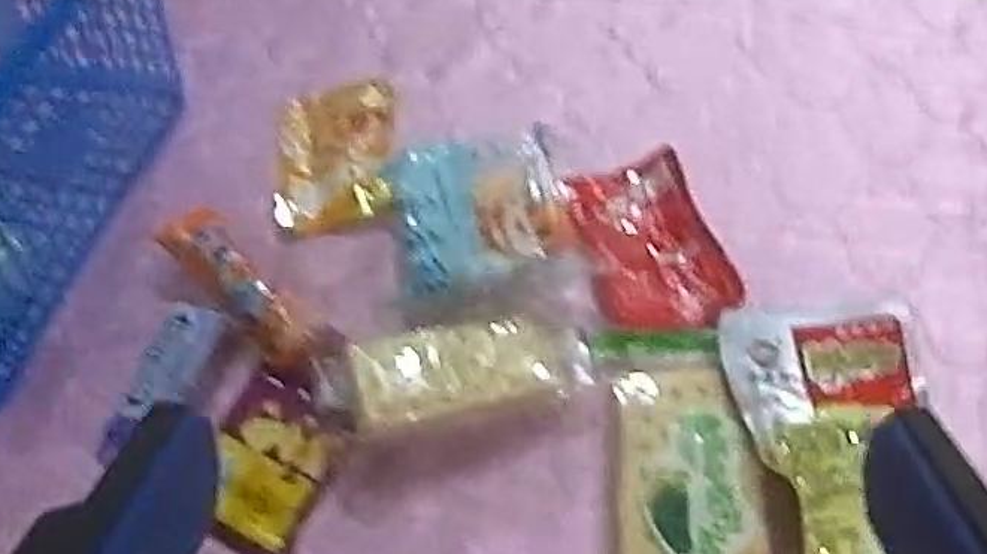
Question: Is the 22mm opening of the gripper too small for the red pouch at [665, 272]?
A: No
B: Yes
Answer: B: Yes

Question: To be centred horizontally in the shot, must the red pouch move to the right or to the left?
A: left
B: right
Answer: A: left

